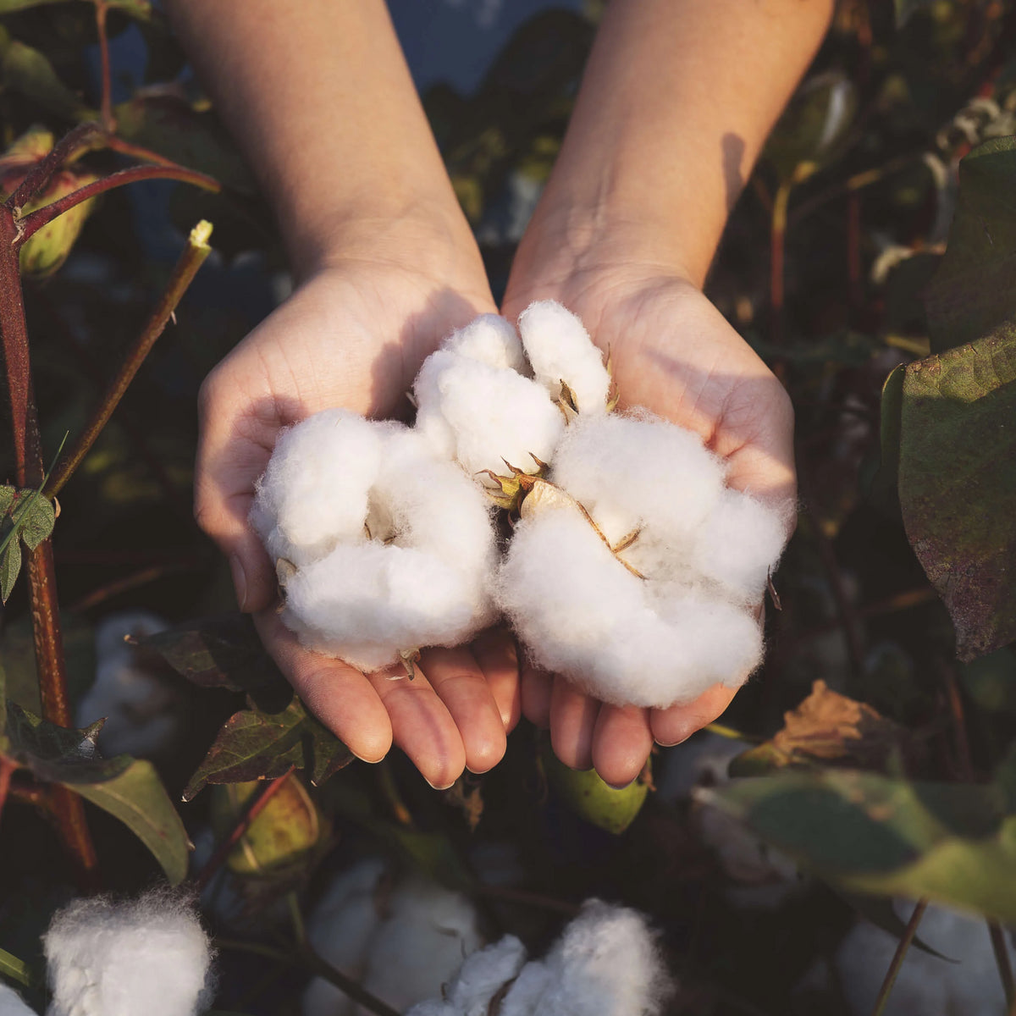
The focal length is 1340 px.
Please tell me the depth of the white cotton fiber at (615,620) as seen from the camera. 38.5 cm.
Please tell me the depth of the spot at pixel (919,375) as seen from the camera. 35.4 cm.
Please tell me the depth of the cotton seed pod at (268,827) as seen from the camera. 39.9 cm.
